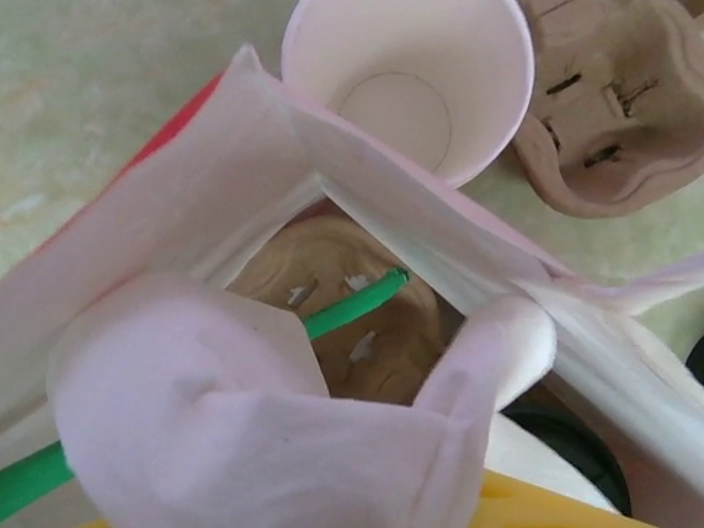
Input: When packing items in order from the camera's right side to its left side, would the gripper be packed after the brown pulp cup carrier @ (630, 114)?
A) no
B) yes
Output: B)
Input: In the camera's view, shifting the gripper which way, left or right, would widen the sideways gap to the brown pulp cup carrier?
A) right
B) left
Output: B)
